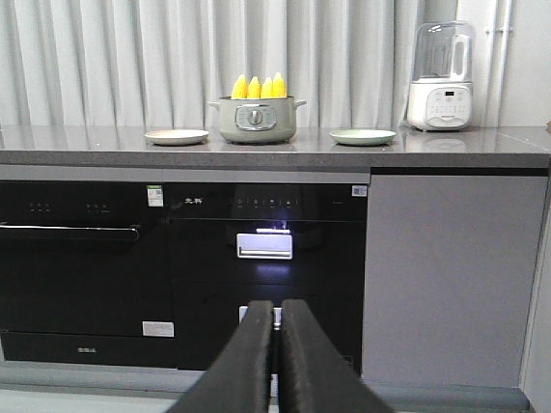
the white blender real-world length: 0.36 m.
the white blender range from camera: 1.68 m.
